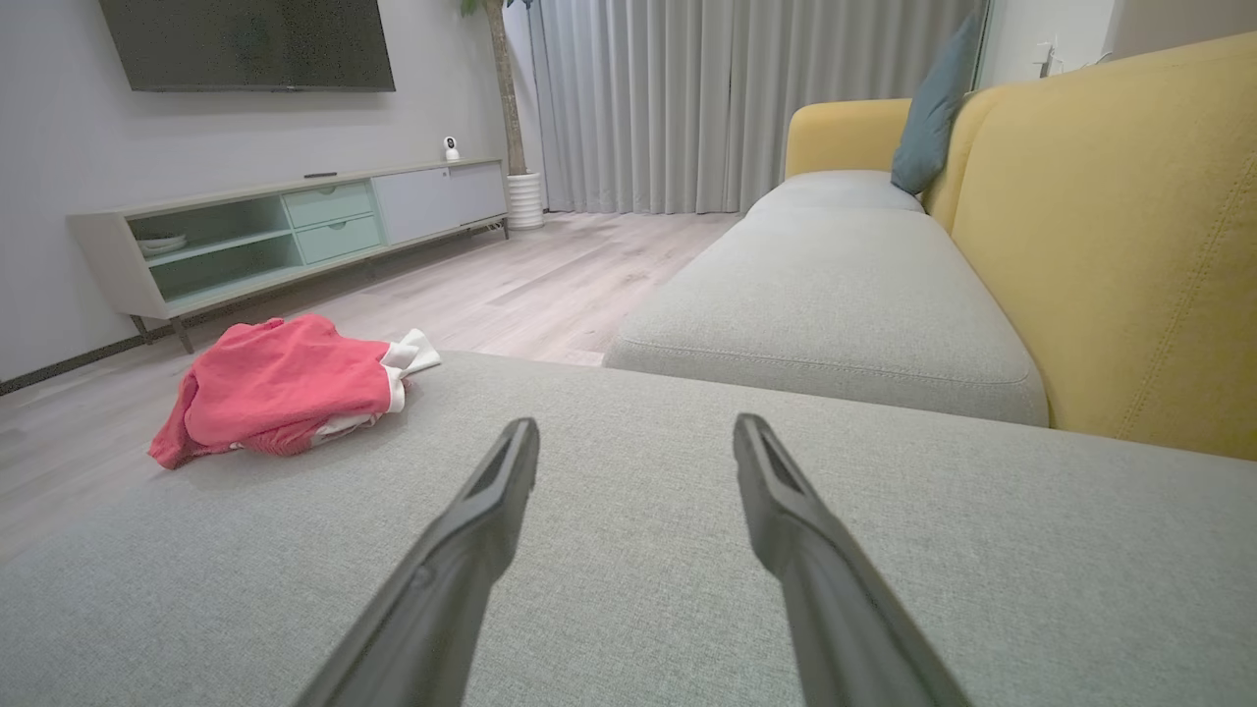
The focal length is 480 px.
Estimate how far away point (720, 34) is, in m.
3.20
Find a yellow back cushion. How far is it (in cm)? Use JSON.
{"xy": [1106, 227], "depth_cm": 50.2}
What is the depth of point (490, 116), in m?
3.35
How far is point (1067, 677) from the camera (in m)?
0.20
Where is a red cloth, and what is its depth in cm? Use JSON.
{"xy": [286, 376], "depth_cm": 40.9}
